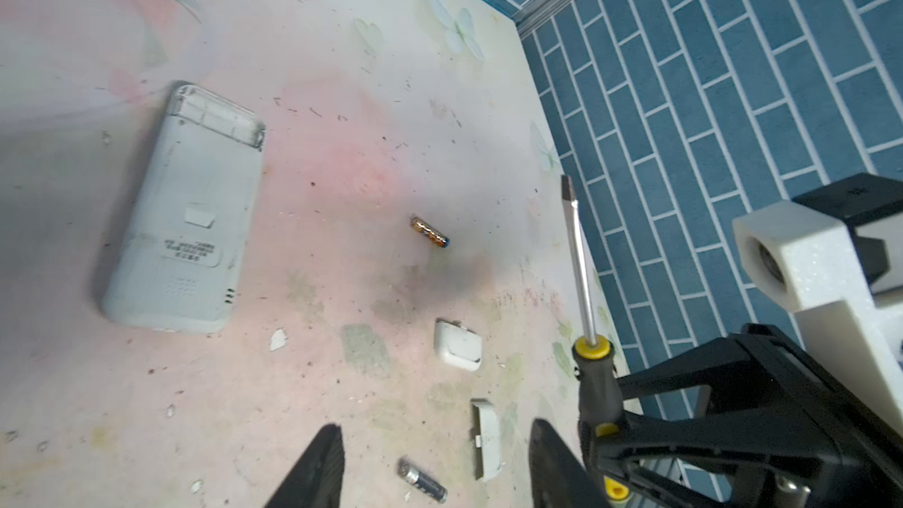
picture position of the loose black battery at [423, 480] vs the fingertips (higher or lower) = lower
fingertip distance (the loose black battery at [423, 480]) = 0.21 m
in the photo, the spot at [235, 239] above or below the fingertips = above
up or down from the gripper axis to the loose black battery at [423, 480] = down
